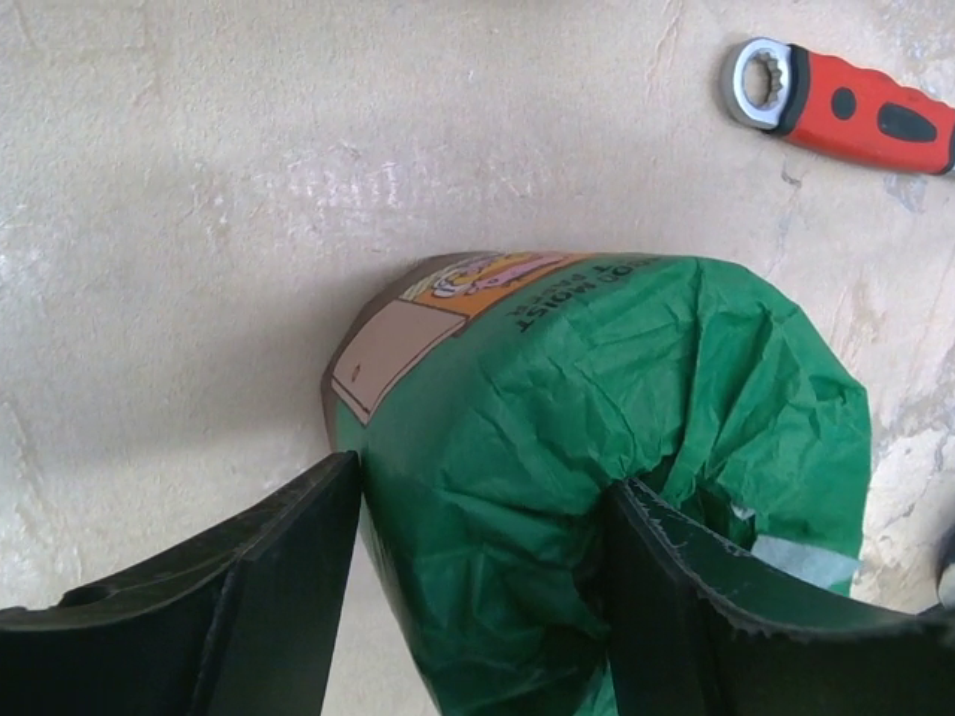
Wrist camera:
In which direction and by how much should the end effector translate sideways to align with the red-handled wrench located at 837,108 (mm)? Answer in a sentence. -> The TCP must translate sideways to align with the red-handled wrench located at 837,108, by 141 mm right.
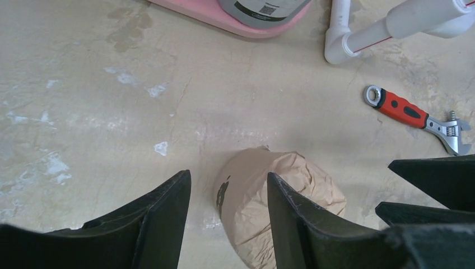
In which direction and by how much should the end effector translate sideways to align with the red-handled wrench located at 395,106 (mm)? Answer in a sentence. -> The TCP must translate sideways to align with the red-handled wrench located at 395,106, by 261 mm right.
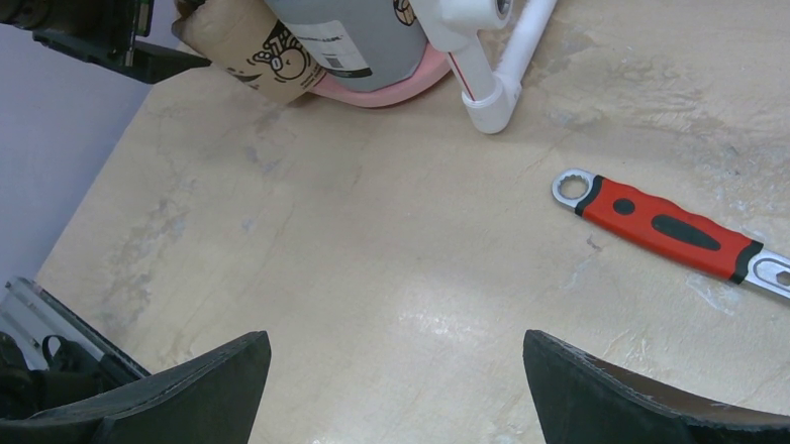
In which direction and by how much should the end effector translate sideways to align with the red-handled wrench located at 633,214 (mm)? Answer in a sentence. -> The TCP must translate sideways to align with the red-handled wrench located at 633,214, by 165 mm right.
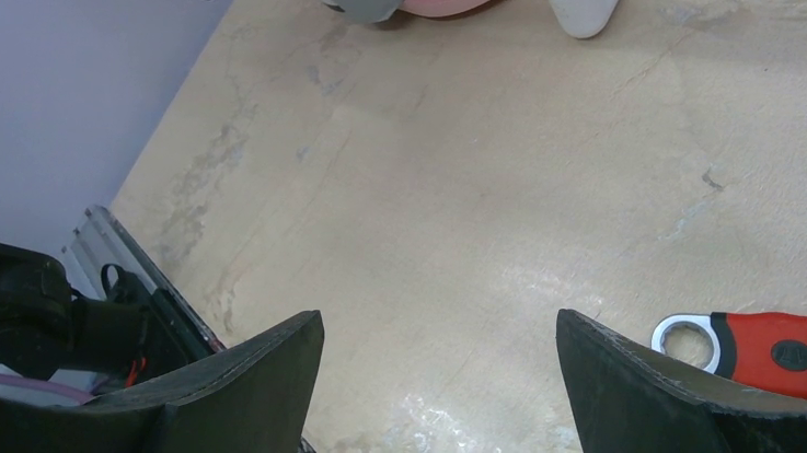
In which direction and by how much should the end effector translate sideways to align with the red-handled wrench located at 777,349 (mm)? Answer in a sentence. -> The TCP must translate sideways to align with the red-handled wrench located at 777,349, by 142 mm right.
